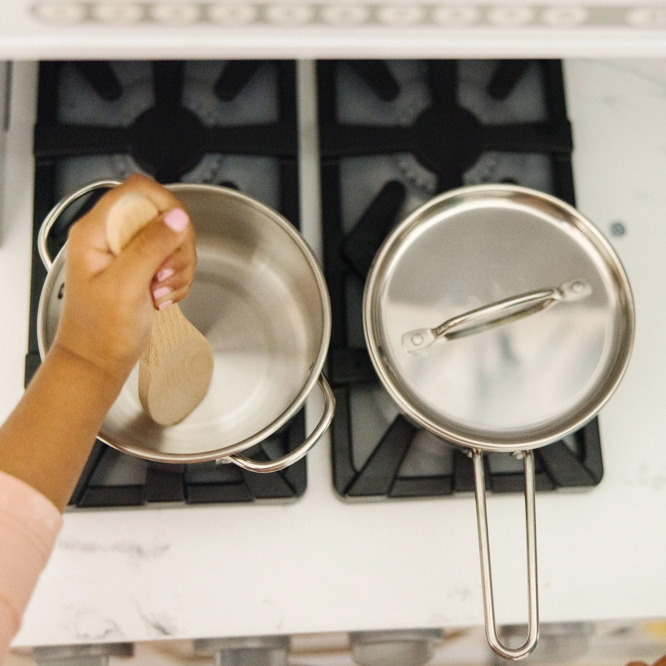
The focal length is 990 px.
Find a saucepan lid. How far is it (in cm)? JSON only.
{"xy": [497, 317], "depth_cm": 48.6}
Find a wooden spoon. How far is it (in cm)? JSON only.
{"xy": [168, 334], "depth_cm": 45.8}
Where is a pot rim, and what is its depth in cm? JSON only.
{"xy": [314, 366], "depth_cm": 44.7}
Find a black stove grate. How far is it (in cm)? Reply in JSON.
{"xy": [168, 164], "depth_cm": 51.5}
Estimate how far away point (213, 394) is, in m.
0.517
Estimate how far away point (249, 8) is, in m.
0.424
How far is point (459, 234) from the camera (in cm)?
49.9
